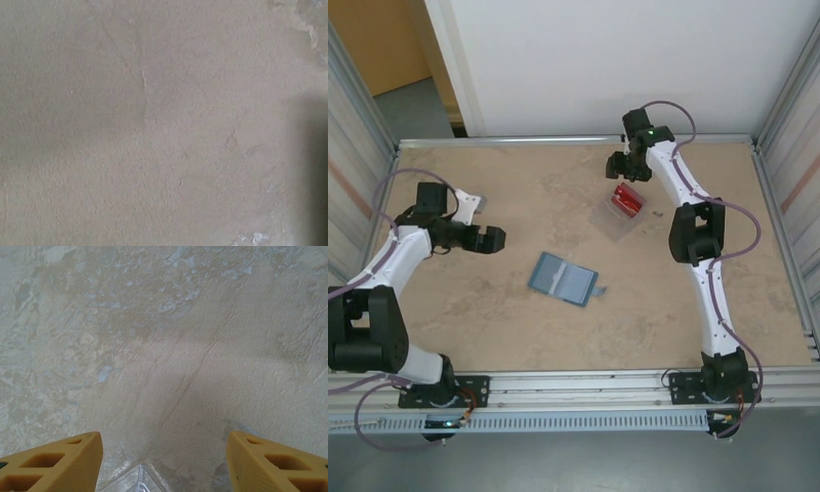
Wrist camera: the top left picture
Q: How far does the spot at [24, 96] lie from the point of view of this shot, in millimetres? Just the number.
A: 188
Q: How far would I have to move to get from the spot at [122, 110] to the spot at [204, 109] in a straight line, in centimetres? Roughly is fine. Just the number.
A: 5
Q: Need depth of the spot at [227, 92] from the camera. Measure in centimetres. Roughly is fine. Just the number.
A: 22
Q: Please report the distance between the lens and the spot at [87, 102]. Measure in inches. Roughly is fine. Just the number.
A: 8
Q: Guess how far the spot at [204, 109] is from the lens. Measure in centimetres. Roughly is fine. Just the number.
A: 21
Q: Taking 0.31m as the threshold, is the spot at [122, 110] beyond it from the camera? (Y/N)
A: N
